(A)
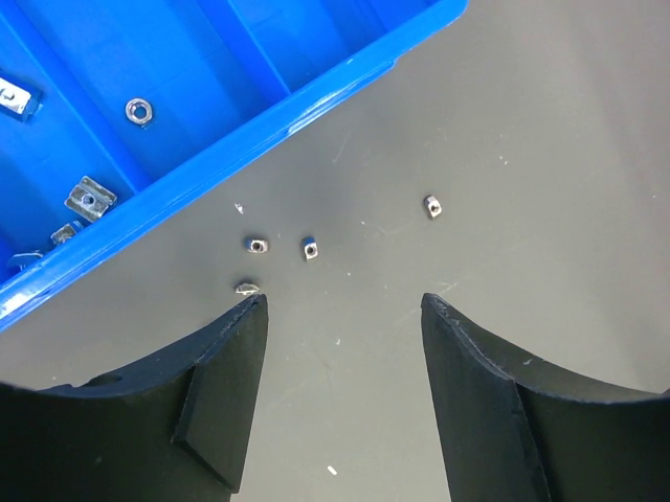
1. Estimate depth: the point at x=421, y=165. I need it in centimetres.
27.1
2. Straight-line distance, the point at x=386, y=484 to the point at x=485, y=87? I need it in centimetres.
28.5
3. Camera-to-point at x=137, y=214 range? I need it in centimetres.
15.8
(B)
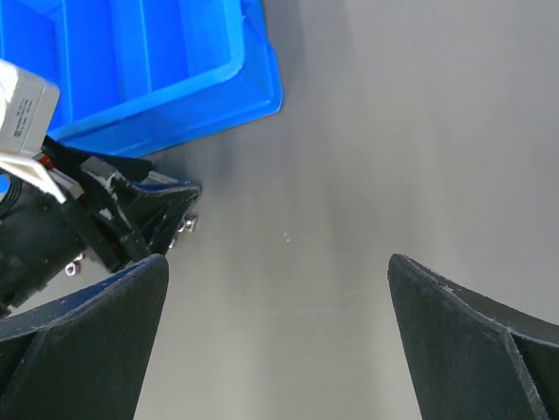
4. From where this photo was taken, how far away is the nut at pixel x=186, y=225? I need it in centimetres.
33.6
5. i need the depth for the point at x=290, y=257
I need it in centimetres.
29.9
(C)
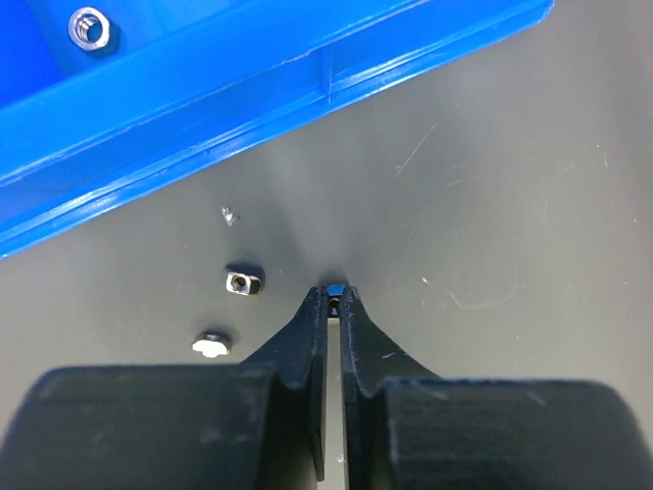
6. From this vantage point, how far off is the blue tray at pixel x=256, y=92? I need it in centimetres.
10.5
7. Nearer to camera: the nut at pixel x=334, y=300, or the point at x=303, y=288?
nut at pixel x=334, y=300
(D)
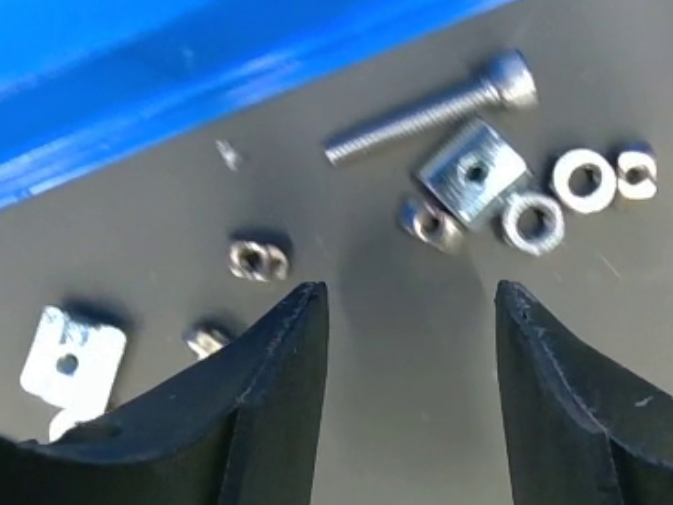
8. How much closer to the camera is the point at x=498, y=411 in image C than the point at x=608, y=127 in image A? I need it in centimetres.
26.8
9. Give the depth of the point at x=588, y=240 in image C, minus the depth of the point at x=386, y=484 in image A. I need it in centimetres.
-13.7
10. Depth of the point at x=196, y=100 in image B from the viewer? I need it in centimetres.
26.0
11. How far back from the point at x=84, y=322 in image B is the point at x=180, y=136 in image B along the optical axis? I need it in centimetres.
23.6
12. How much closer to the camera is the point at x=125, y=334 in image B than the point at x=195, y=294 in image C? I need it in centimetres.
4.0
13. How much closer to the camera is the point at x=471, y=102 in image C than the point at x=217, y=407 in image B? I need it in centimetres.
16.8
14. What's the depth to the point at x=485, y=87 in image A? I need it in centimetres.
27.5
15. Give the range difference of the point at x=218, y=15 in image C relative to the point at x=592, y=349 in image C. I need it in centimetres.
-9.5
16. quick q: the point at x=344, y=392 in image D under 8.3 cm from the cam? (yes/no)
no
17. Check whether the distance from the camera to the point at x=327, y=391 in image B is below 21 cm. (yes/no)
no
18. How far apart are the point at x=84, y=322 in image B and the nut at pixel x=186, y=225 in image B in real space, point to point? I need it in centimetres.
24.9
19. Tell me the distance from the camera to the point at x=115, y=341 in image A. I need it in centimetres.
24.0
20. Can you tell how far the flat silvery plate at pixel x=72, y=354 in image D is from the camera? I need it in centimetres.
17.0
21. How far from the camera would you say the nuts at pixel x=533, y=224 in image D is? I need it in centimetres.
16.1
